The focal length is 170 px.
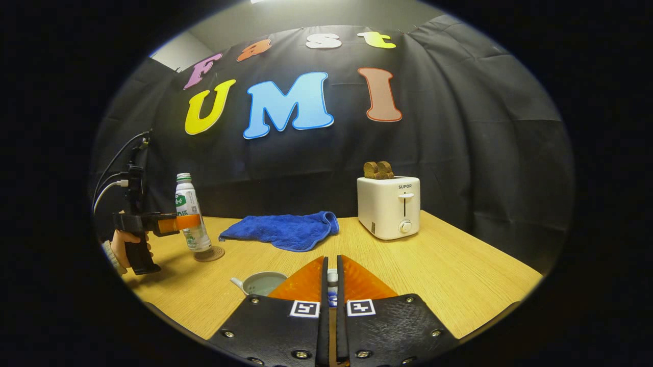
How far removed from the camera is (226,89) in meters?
0.530

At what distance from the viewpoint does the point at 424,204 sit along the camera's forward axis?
61.7 cm

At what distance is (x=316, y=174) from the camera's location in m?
0.624

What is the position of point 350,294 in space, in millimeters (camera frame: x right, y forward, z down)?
(15, 79, 60)

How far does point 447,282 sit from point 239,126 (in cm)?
84.5

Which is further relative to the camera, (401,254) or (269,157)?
(269,157)

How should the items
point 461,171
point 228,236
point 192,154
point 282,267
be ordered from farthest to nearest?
point 192,154
point 461,171
point 228,236
point 282,267

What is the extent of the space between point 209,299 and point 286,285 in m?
0.202

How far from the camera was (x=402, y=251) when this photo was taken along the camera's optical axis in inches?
12.35

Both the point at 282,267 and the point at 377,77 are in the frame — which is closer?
the point at 282,267

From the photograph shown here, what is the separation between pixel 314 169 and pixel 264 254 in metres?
0.393

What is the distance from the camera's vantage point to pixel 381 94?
1.746 feet

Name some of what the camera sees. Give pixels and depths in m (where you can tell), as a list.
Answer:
- wooden table [459,264]
- small bottle [331,288]
- white toaster [389,206]: 0.354 m
- blue cloth [283,229]: 0.490 m

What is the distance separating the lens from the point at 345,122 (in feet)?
1.869

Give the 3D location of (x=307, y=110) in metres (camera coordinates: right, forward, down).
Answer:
(-0.061, 0.560, -0.386)

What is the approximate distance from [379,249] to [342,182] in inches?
13.86

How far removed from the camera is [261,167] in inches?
24.66

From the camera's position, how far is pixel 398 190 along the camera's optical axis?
0.343 m
